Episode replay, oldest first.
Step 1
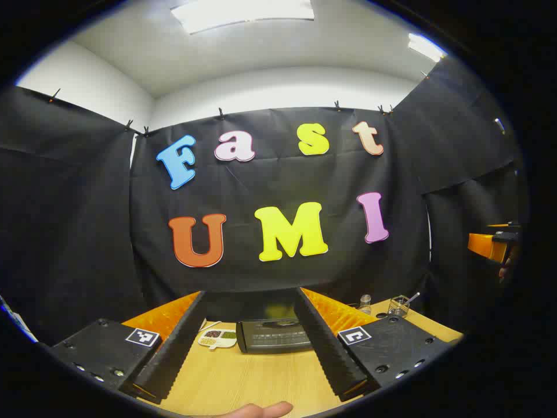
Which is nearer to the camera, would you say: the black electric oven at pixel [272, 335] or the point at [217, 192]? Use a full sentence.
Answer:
When the black electric oven at pixel [272, 335] and the point at [217, 192] are compared by distance to the camera, the closer is the black electric oven at pixel [272, 335].
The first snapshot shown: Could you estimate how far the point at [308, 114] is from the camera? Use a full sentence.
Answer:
The point at [308, 114] sits 98.9 centimetres from the camera.
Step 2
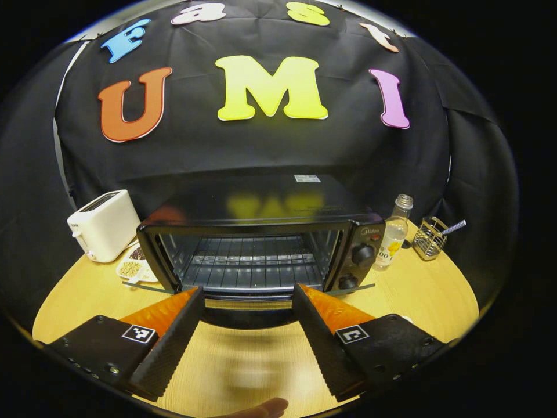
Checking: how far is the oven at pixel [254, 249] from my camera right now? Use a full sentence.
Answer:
Along the camera's viewing axis, the oven at pixel [254, 249] is 36.7 centimetres out.
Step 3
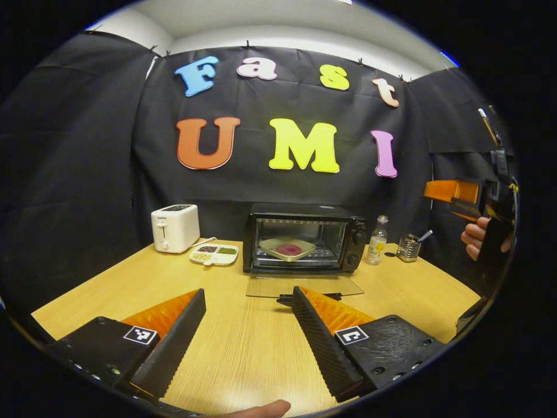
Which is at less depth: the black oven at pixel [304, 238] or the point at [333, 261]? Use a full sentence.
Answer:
Measured from the camera, the closer of the black oven at pixel [304, 238] and the point at [333, 261] is the point at [333, 261].
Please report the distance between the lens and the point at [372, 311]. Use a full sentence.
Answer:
The range from the camera to the point at [372, 311] is 31.8 centimetres.
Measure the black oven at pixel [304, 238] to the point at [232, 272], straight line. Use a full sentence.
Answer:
The vector from the black oven at pixel [304, 238] to the point at [232, 272] has a length of 30.4 centimetres.
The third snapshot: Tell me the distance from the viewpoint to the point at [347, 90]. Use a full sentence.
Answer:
The distance from the camera to the point at [347, 90] is 78.4 centimetres.
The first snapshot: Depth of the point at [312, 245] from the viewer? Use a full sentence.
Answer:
The scene depth at the point at [312, 245] is 86.9 centimetres.
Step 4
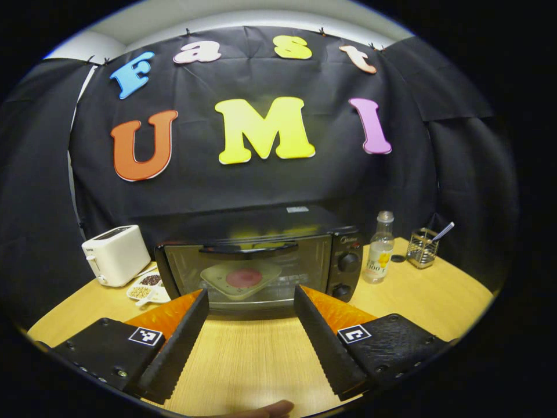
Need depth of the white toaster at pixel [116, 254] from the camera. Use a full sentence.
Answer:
The white toaster at pixel [116, 254] sits 34.8 centimetres from the camera.
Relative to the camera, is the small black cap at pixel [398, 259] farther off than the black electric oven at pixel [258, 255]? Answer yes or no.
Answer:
yes
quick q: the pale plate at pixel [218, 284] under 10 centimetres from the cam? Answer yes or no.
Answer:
no
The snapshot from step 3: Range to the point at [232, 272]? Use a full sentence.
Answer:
The photo places the point at [232, 272] at a depth of 48.8 centimetres.
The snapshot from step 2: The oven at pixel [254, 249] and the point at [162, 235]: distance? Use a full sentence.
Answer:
The estimated distance from the point at [162, 235] to the oven at pixel [254, 249] is 19.4 centimetres.
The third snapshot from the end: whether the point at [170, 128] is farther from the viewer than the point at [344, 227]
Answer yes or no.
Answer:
yes
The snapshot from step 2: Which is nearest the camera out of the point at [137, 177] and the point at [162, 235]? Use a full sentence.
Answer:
Between the point at [162, 235] and the point at [137, 177], the nearer to the camera turns out to be the point at [162, 235].
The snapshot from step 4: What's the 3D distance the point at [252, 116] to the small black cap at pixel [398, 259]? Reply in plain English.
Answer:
Straight-line distance, the point at [252, 116] to the small black cap at pixel [398, 259]: 72.6 centimetres.
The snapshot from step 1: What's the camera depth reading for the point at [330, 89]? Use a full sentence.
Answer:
The estimated depth of the point at [330, 89] from the camera is 114.3 centimetres.
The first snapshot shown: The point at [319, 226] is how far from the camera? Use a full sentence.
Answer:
The camera sees the point at [319, 226] at a depth of 88.5 centimetres.
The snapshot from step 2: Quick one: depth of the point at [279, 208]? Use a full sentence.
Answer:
The z-distance from the camera to the point at [279, 208] is 23.7 centimetres.
